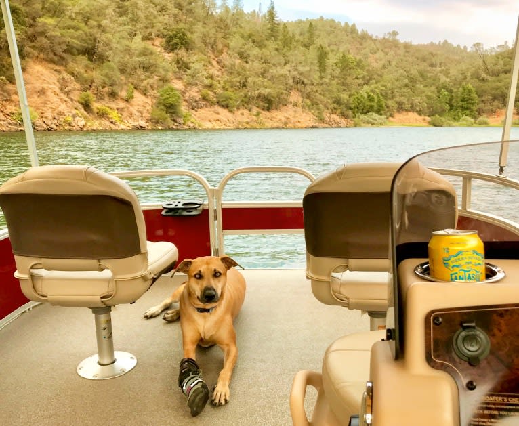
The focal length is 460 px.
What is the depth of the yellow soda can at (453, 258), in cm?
55.1
